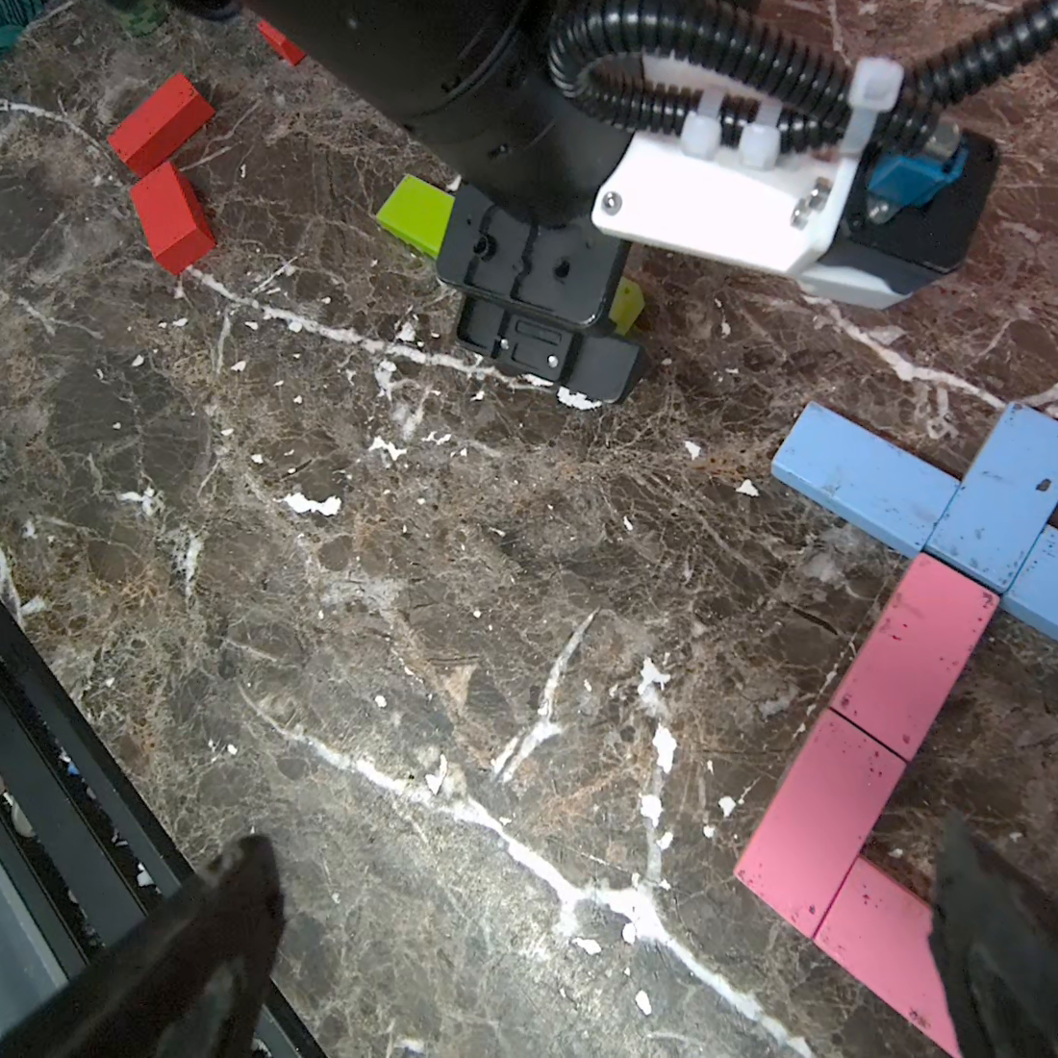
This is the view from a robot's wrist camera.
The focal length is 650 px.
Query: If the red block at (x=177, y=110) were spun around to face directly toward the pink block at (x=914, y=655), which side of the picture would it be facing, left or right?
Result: right
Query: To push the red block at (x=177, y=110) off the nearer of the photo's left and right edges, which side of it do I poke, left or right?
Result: right
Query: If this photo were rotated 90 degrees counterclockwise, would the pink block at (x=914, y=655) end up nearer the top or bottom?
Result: top
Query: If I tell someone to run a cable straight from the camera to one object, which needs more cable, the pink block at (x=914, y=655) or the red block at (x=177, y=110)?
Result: the red block
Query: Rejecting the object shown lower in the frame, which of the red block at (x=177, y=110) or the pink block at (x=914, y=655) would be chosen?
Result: the red block
